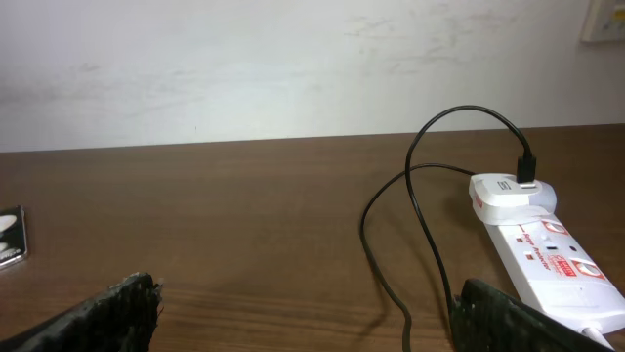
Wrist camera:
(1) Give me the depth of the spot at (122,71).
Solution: ~63.1 centimetres.
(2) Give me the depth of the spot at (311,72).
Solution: ~58.5 centimetres.
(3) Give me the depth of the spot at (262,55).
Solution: ~58.1 centimetres.
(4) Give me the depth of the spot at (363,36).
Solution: ~54.4 centimetres.
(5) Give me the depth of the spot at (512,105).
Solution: ~56.6 centimetres.
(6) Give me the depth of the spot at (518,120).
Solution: ~57.8 centimetres.
